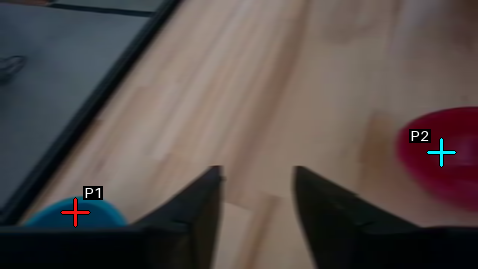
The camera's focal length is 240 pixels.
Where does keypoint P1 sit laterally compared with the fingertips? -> Left 18.5 centimeters.
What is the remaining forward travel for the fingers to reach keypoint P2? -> Approx. 12.3 centimeters.
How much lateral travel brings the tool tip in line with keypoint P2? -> Right 18.9 centimeters.
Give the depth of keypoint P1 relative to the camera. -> Approx. 25.2 centimeters.
